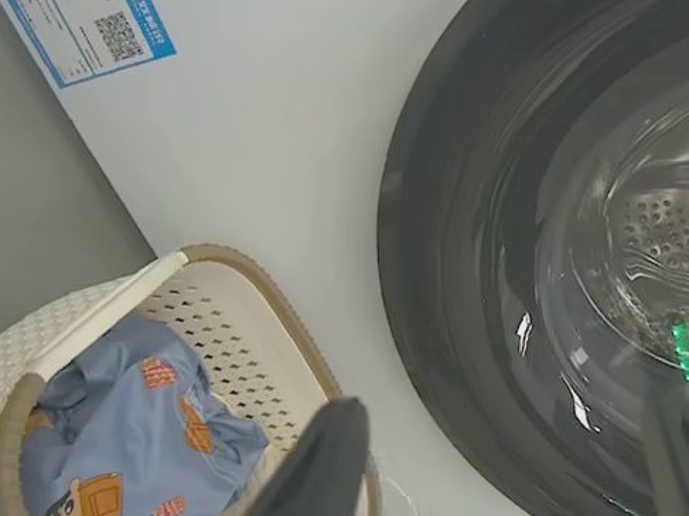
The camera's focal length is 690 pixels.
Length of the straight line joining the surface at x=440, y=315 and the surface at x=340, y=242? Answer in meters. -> Around 0.091 meters
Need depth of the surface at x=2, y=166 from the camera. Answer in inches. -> Around 20.7 inches
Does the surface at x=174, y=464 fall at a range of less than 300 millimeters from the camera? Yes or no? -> No
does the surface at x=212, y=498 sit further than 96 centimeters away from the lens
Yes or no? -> No
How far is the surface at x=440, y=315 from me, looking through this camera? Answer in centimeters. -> Around 45.3 centimeters
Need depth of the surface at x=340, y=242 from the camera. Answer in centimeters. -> Around 49.8 centimeters
